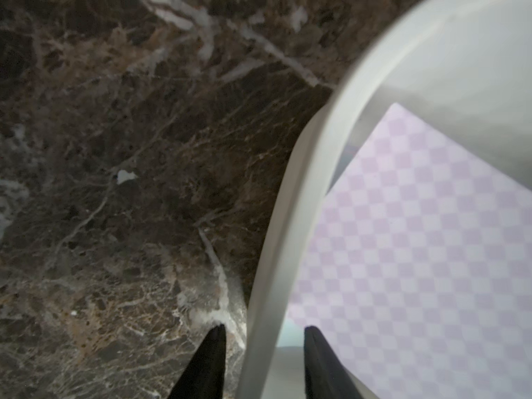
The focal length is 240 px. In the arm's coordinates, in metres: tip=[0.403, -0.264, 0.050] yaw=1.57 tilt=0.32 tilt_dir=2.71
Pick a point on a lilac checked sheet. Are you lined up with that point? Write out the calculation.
Lilac checked sheet: pixel (448, 286)
Where the gripper would land: (252, 294)
Error right in the picture: about 0.083 m
Error up in the picture: about 0.015 m
Picture right, in the arm's axes = (cos(yaw), sin(yaw)) = (cos(1.57), sin(1.57)) = (0.001, 1.000)
Picture up, in the arm's axes = (-sin(yaw), cos(yaw)) = (-1.000, 0.001)
Move = error right * picture right + error up * picture up = 0.083 * (0.001, 1.000) + 0.015 * (-1.000, 0.001) = (-0.015, 0.083) m
Target = tip + move = (0.403, -0.264) + (-0.015, 0.083) = (0.388, -0.181) m
Distance to move = sqrt((-0.015)^2 + 0.083^2) = 0.084 m
Lined up (within 0.02 m)? 0.084 >= 0.02, so no
